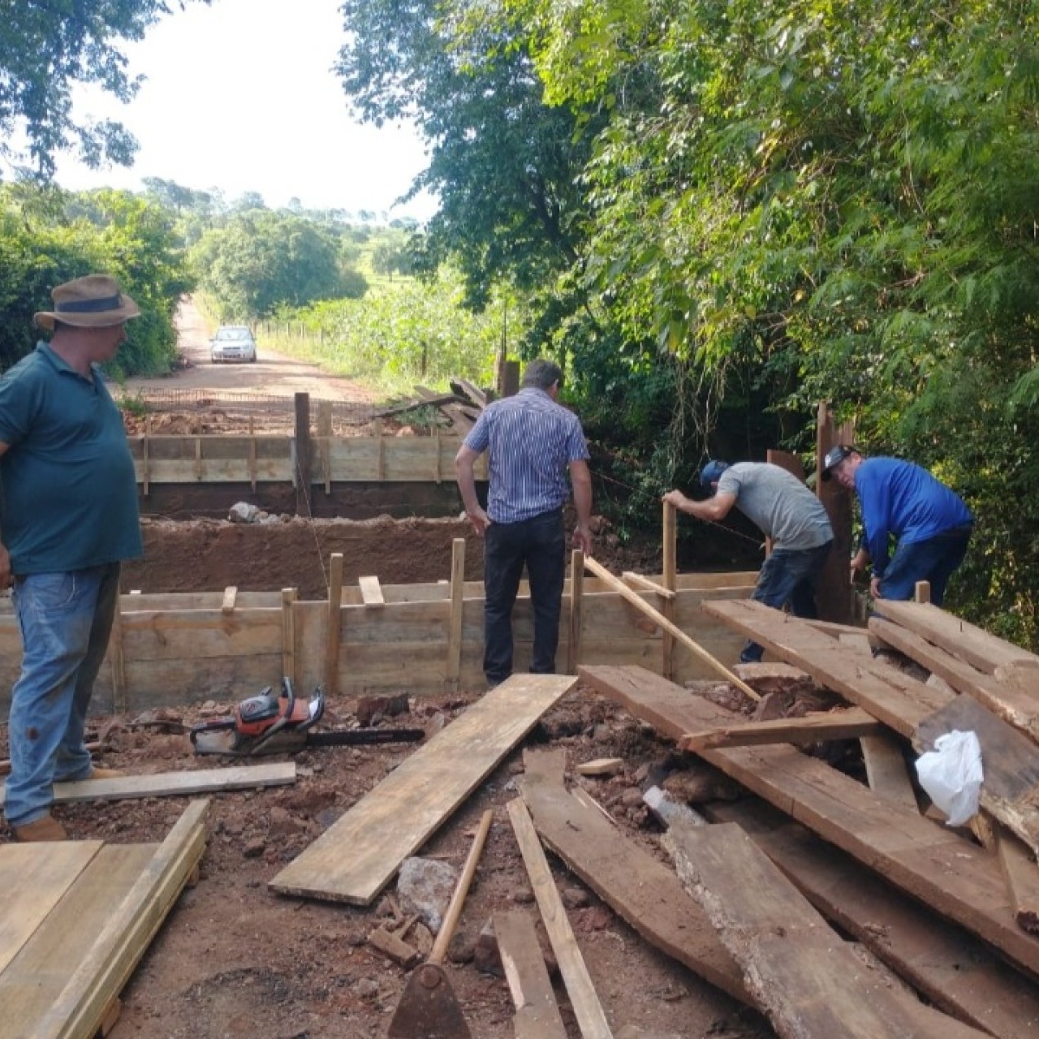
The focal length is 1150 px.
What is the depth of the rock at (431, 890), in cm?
349.2
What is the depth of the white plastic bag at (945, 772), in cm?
323.0
